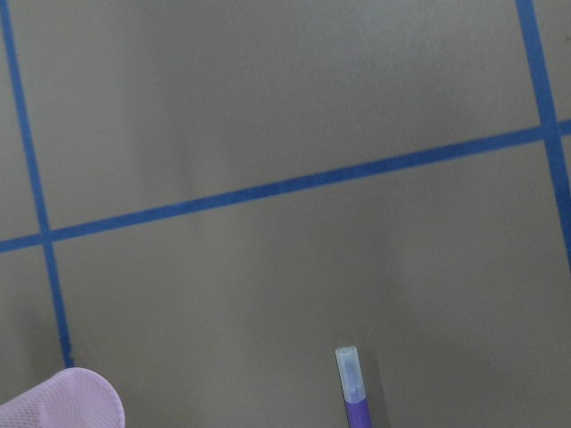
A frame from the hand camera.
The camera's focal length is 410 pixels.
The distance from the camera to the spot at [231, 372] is 32 centimeters.
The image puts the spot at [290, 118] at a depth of 31 centimeters.
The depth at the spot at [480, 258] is 28 centimeters.
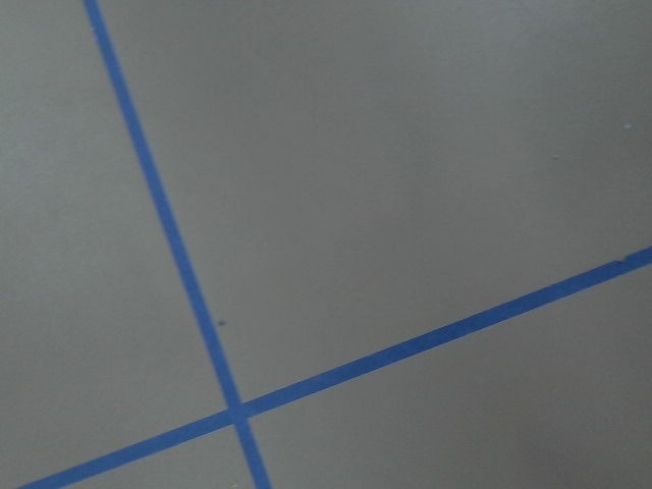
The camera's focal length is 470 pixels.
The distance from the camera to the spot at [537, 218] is 32 centimeters.
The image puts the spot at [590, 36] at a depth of 33 centimeters.
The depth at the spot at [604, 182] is 32 centimeters.
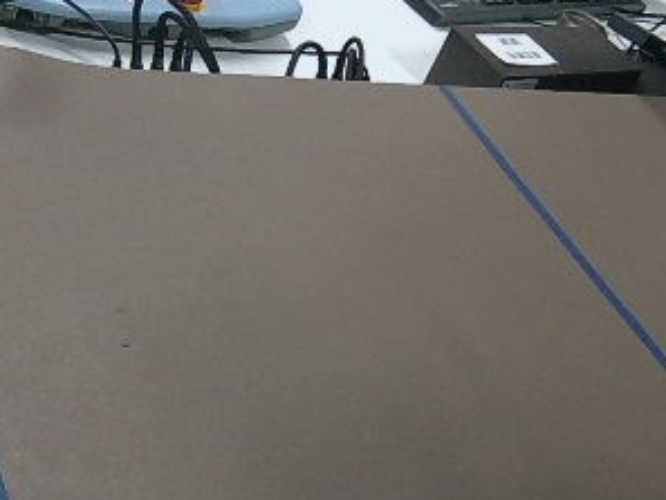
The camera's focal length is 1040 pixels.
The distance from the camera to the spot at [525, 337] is 59 centimeters.
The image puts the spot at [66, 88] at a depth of 60 centimeters.
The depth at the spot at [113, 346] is 47 centimeters.
